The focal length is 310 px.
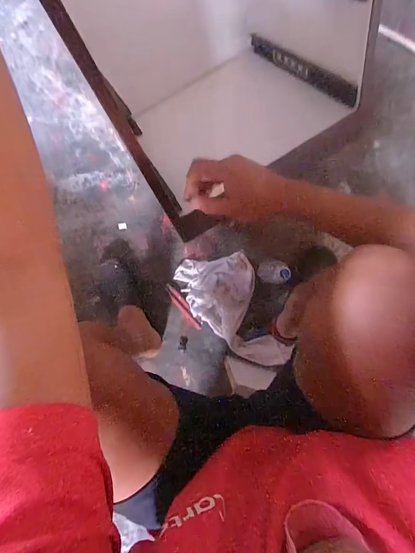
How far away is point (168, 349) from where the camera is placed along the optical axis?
88.7cm

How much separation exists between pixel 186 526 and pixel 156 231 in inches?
28.38

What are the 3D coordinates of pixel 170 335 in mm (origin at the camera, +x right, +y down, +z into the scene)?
(-105, 167, 883)

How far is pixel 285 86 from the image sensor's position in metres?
0.680

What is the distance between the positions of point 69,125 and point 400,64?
3.058 feet

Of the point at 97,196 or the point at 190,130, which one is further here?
the point at 97,196

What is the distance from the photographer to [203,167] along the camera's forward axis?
432mm

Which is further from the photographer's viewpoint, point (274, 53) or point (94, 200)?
point (94, 200)

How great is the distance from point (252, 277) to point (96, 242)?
0.439 m

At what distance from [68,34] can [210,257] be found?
1.980ft

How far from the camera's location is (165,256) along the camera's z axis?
34.38 inches

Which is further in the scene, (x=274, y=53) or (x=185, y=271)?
(x=185, y=271)

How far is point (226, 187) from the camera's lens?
43.6 cm

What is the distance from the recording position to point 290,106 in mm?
690

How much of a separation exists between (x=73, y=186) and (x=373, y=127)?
2.793ft

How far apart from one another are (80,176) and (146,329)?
453mm

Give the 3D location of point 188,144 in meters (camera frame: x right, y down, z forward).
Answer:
(-0.048, -0.333, 0.783)

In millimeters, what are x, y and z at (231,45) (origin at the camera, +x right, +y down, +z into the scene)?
(59, -574, 774)

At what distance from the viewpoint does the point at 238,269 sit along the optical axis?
33.24 inches

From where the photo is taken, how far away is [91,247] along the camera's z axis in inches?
33.59

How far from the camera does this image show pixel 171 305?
87.8 centimetres
